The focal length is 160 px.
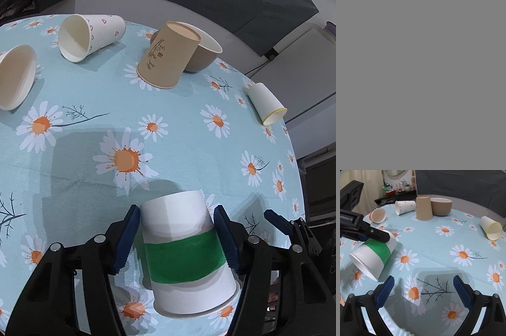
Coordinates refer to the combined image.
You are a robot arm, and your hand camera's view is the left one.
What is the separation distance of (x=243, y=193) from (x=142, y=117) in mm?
175

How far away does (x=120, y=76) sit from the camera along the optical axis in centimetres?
18.5

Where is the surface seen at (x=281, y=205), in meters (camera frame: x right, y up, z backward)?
(0.233, -0.079, -0.260)

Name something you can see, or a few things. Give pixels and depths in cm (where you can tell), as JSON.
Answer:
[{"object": "small yellow-rimmed cup", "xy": [266, 103], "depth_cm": 28.2}, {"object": "green band", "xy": [184, 248]}, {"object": "brown cup", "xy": [168, 61], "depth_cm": 17.0}, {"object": "brown bowl", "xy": [204, 56], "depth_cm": 20.2}, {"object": "heart-print cup", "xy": [90, 36]}, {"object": "orange-banded cup", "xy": [3, 77]}]

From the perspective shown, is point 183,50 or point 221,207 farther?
point 183,50

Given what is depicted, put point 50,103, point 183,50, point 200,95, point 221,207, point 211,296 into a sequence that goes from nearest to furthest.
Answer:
point 211,296 → point 221,207 → point 50,103 → point 183,50 → point 200,95

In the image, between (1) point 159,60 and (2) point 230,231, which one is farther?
(1) point 159,60

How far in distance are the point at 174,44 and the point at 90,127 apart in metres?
0.136

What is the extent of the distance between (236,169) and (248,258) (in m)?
0.179

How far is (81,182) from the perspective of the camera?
130 mm

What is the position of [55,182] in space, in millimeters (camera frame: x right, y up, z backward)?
(-103, -13, -118)

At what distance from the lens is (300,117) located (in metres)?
0.542

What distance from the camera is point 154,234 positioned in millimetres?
103

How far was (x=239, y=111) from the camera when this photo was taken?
0.934ft

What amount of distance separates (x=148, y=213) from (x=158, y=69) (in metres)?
0.177

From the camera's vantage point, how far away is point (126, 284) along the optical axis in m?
0.116

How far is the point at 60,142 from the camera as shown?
0.130 m

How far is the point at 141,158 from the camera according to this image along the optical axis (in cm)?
16.4
